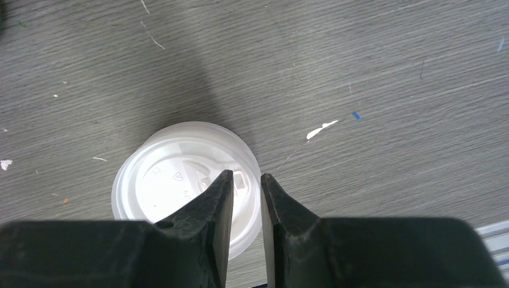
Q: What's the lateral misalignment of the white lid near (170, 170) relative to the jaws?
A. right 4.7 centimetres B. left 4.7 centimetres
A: B
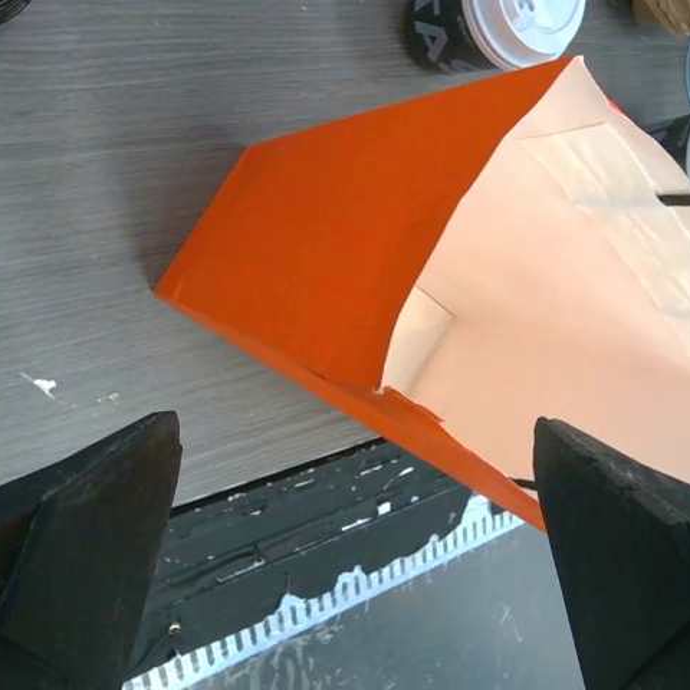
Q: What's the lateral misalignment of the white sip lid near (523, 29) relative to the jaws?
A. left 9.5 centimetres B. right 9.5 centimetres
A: B
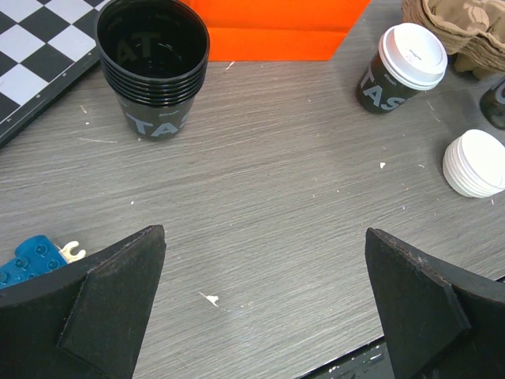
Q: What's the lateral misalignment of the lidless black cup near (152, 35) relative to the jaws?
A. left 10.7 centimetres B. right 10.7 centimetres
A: A
